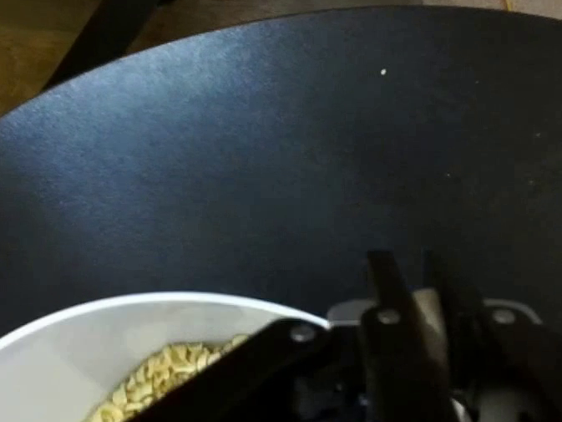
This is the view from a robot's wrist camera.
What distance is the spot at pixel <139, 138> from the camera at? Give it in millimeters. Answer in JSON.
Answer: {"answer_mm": 423}
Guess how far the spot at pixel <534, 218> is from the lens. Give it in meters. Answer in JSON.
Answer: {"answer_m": 0.41}
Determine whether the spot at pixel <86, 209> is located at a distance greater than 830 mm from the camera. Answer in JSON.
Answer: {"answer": false}
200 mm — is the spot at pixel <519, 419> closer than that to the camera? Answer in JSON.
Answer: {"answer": true}
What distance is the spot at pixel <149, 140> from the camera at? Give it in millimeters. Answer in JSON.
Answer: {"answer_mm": 423}
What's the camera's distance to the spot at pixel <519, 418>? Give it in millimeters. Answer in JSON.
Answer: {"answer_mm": 100}
